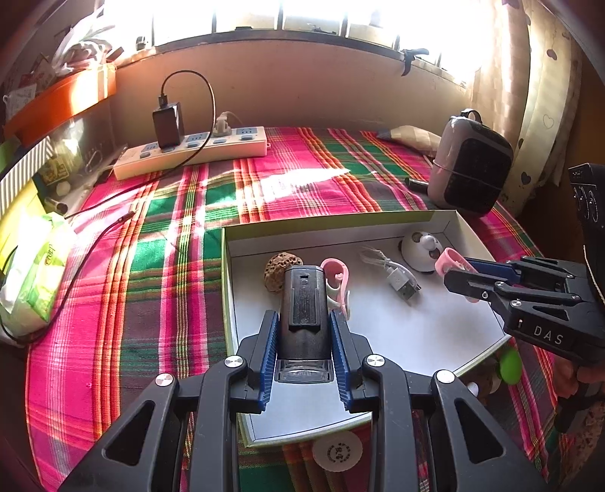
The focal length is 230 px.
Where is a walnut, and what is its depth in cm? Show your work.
Position in the image: (276, 267)
Opposite edges: (265, 286), (292, 254)
Size in pixels = sqrt((292 - 265)^2 + (286 - 254)^2) = 42 px
Actual size: about 2.9 cm
Depth = focal length * actual size / size in pixels = 230 * 2.9 / 42 = 15.9 cm
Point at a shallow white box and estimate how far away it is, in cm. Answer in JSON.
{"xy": [431, 333], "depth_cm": 16.0}
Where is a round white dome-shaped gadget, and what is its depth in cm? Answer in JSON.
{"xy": [421, 248], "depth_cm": 19.4}
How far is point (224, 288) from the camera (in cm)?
13.3
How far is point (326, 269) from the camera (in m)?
0.172
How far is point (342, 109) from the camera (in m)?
0.460
